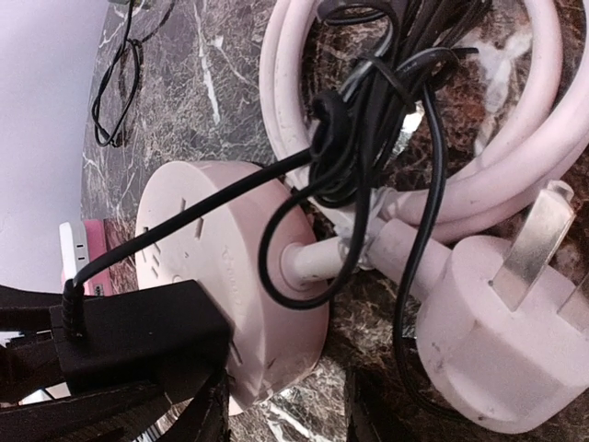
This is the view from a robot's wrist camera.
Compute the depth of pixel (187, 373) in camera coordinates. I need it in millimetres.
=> Looks like 81 mm.
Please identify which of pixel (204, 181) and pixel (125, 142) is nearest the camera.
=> That's pixel (204, 181).
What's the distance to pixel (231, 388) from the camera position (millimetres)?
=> It's about 93 mm away.
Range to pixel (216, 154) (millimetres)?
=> Looks like 139 mm.
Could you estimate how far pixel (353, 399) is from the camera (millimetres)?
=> Pixel (353, 399) sits about 79 mm away.
